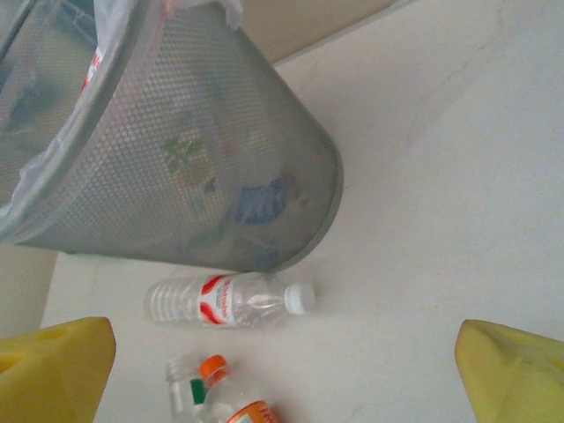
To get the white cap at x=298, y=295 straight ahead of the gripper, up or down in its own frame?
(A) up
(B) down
(B) down
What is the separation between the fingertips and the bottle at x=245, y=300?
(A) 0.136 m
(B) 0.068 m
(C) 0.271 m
(C) 0.271 m
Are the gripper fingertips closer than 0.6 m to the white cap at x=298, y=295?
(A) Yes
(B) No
(A) Yes
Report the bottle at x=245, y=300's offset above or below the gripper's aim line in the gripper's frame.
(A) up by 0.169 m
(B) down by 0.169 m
(B) down by 0.169 m
